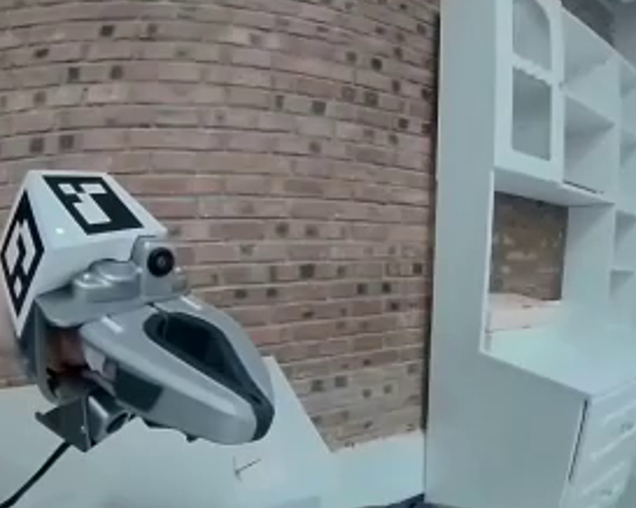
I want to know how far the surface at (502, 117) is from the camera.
0.855 meters

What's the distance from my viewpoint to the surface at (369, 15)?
1.078 meters

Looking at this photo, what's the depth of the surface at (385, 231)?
1.128 meters

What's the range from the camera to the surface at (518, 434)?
0.714 meters

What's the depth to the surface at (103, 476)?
0.447 meters

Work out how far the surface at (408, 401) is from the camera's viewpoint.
1.172 meters

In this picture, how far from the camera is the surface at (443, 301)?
1.045 meters

